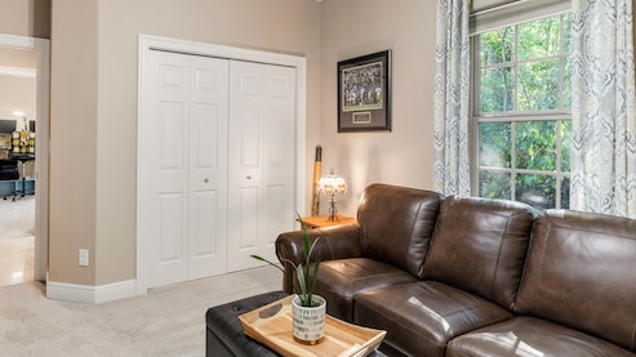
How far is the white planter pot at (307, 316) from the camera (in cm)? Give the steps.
Opposite edges: (311, 294), (311, 344)
Actual size ≈ 19.8 cm
Size in pixels = 344 - 294 = 50 px
Focal length ≈ 400 px
Distance from the camera = focal length · actual size / size in pixels = 400 · 19.8 / 50 = 158.4 cm
